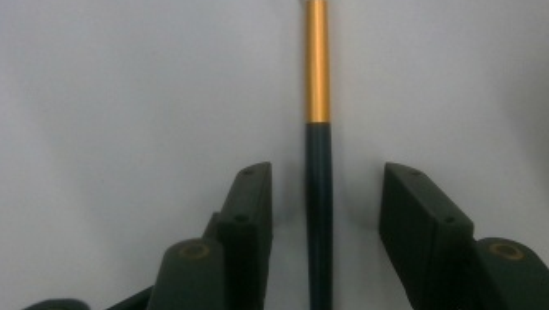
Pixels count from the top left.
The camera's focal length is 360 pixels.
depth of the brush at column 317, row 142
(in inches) 4.2 in
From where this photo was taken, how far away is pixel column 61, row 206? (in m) 0.121 m
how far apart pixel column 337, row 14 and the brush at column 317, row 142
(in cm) 4.1 cm
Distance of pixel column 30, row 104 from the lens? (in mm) 121 mm
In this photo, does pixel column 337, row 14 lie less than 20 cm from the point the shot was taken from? yes
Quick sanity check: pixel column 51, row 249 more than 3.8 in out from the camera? yes
